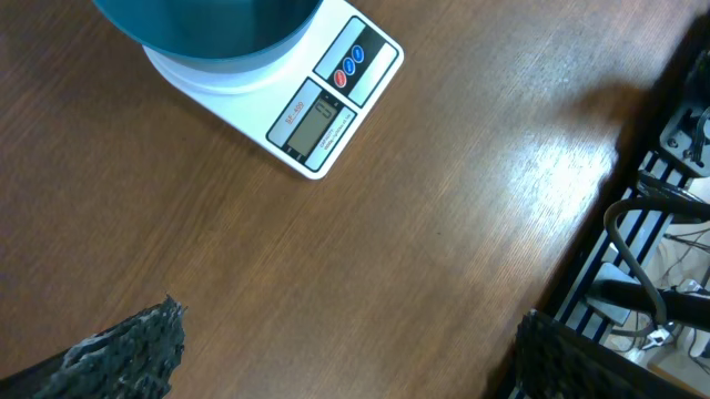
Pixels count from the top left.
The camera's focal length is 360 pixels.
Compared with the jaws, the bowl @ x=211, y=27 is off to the left.
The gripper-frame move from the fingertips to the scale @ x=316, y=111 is 0.035 meters to the left, 0.001 meters up and 0.254 meters forward.
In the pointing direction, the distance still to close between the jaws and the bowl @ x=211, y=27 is 0.256 meters.
